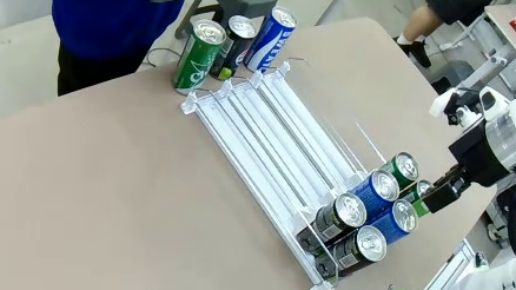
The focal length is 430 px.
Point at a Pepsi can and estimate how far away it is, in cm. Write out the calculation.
Position in the image: (378, 191)
Endpoints: (366, 178), (388, 207)
Size in pixels = sqrt((388 - 366)^2 + (207 - 178)^2) = 36 px
Real size ≈ 5.3 cm
Depth = focal length * real size / size in pixels = 430 * 5.3 / 36 = 63.3 cm
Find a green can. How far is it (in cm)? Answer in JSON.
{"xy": [404, 170], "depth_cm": 62.7}
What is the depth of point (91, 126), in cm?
61.3
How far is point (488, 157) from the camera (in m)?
0.51
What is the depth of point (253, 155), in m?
0.70
